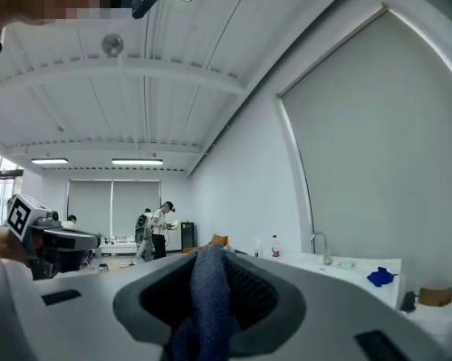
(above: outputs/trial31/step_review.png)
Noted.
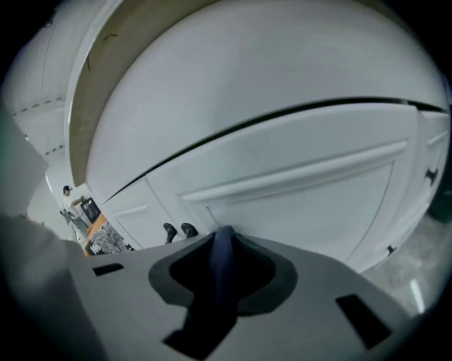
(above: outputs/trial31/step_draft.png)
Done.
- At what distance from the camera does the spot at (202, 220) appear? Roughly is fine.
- 0.1m
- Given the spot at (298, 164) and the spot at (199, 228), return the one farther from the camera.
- The spot at (199, 228)
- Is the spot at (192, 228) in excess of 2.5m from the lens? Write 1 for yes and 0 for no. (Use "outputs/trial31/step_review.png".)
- 1
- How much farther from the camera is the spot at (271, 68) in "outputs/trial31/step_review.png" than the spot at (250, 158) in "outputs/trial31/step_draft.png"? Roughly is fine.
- 1.3m
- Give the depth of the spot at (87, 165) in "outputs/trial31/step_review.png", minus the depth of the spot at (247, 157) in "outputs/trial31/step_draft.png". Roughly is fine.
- 3.0m
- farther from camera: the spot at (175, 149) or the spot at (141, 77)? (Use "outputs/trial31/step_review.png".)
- The spot at (175, 149)
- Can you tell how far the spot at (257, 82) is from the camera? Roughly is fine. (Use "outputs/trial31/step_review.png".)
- 1.4m
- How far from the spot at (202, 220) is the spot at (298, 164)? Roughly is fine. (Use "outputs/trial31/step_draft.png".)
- 0.1m
